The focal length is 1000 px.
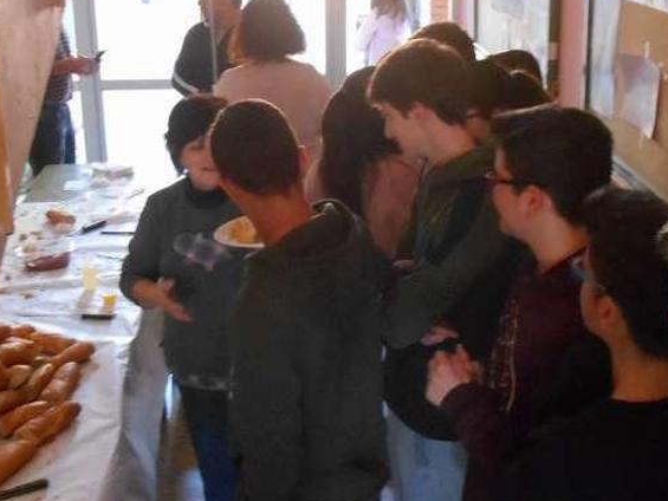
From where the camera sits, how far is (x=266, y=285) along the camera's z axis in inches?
63.2

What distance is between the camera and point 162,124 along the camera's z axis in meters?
7.30

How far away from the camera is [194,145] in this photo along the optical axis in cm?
220

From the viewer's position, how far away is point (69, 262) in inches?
122

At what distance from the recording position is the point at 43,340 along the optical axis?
2465 mm

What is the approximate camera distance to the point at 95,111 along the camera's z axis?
249 inches

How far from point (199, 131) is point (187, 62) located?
2.53 meters

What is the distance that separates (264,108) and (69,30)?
4.74 metres

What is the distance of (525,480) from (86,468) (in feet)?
3.39

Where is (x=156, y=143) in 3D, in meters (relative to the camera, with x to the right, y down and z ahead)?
(-1.22, -0.74, 6.97)

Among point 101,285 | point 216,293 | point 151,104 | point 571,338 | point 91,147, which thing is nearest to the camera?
point 571,338

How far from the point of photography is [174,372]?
2.32 metres

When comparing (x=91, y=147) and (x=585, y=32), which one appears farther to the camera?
(x=91, y=147)

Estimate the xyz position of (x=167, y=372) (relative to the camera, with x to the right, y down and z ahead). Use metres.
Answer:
(-0.51, 0.37, 3.09)

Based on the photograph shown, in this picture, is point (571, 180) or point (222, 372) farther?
point (222, 372)

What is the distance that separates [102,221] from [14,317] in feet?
2.71

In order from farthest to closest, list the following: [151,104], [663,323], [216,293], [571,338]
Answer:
[151,104]
[216,293]
[571,338]
[663,323]

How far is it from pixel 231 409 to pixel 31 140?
0.80m

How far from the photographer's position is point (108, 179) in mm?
4005

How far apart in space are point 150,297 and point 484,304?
2.59 feet

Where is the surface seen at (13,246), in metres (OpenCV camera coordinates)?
(-1.02, -0.01, 3.24)

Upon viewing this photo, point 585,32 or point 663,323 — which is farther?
point 585,32

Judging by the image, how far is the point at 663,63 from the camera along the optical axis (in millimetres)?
2373
